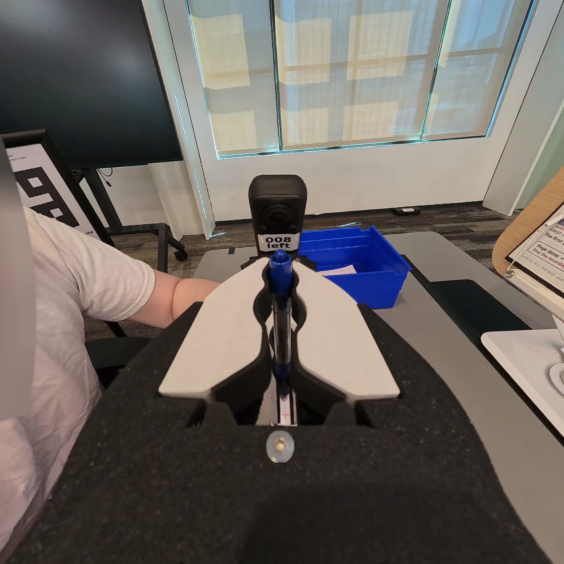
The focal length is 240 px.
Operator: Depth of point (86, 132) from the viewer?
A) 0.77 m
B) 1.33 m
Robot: B)
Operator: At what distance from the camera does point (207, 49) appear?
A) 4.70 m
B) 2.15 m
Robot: B)
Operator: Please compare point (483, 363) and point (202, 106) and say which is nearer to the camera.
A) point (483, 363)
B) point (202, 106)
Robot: A)
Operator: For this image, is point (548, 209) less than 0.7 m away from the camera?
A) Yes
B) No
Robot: A)
